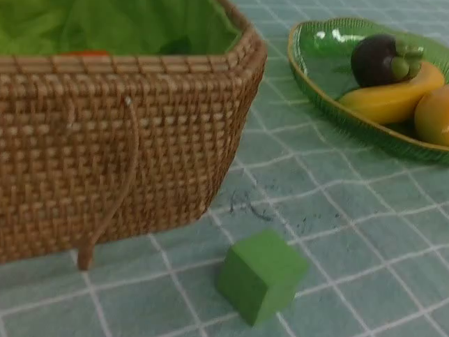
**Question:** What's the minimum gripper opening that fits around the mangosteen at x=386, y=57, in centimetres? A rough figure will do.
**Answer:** 7 cm

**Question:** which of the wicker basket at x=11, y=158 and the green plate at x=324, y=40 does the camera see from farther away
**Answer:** the green plate

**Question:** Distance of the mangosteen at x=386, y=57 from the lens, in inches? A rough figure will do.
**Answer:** 24 in

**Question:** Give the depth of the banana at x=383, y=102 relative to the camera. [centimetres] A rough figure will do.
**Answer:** 58 cm

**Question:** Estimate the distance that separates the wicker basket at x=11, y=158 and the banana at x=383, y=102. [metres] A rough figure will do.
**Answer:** 0.35 m

